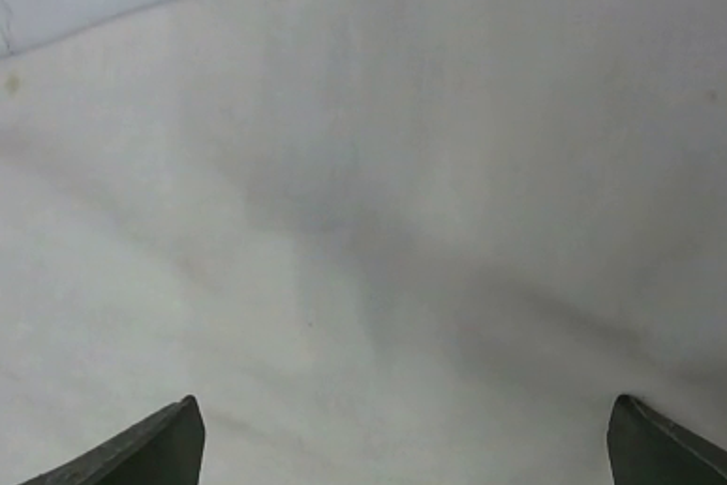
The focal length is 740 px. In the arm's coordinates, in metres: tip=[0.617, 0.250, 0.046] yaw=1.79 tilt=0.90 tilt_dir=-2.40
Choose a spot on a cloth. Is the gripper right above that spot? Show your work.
Cloth: pixel (414, 194)
Spot straight below the gripper: (469, 393)
Gap right in the image ≈ -0.013 m
Gap up in the image ≈ 0.046 m
Image right, in the arm's axes = (cos(yaw), sin(yaw)) = (cos(1.79), sin(1.79)) = (-0.217, 0.976)
Image up, in the arm's axes = (-sin(yaw), cos(yaw)) = (-0.976, -0.217)
Move = gap right × image right + gap up × image up = -0.013 × (-0.217, 0.976) + 0.046 × (-0.976, -0.217) = (-0.042, -0.023) m
New position = tip + move = (0.617, 0.250) + (-0.042, -0.023) = (0.575, 0.227) m
Distance to move = √((-0.042)² + (-0.023)²) = 0.048 m
Lined up (within 0.02 m)? 0.048 ≥ 0.02, so no
